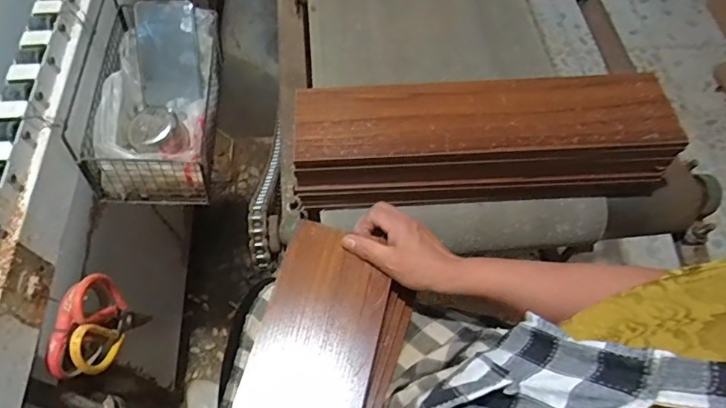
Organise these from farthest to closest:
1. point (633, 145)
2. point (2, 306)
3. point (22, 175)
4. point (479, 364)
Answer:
1. point (633, 145)
2. point (22, 175)
3. point (2, 306)
4. point (479, 364)

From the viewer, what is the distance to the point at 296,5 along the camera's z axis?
1.006 meters

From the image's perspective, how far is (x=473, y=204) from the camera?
2.223ft

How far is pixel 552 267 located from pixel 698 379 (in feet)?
0.846

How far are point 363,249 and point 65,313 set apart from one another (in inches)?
12.05

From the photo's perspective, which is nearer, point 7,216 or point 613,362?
point 613,362

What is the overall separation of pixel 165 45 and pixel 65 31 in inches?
4.97

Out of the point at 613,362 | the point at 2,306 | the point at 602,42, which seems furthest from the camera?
the point at 602,42

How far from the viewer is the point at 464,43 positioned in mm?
850

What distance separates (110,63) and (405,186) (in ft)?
1.365

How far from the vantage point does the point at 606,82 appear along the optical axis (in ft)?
2.172

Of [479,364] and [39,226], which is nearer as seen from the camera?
[479,364]

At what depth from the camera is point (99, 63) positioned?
0.604 m

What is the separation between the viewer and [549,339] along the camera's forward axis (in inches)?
12.07

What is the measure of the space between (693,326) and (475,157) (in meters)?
0.369

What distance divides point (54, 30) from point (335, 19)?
46.8cm

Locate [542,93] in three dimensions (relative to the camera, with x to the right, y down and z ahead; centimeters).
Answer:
(23.6, -14.6, 65.1)

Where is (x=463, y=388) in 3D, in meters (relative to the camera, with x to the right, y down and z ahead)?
(0.065, 0.121, 0.319)

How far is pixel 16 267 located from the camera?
1.408 feet

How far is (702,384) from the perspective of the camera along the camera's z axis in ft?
0.741

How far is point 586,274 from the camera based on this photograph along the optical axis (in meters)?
0.467

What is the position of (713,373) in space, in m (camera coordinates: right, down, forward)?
(0.160, 0.078, 0.226)
